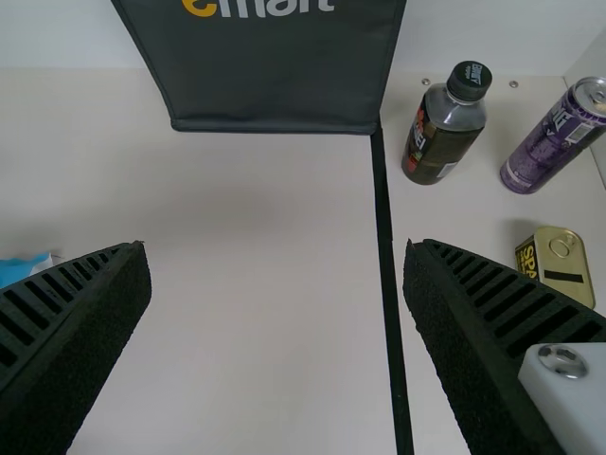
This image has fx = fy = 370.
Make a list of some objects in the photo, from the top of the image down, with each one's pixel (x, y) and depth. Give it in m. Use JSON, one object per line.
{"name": "black emart bag", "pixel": [230, 65], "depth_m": 0.441}
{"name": "plastic bottle", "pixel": [452, 115], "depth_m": 0.393}
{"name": "purple drink can", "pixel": [578, 118], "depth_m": 0.379}
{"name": "yellow spam can", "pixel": [554, 257], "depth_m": 0.417}
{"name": "blue plastic package", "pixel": [12, 270], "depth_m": 0.439}

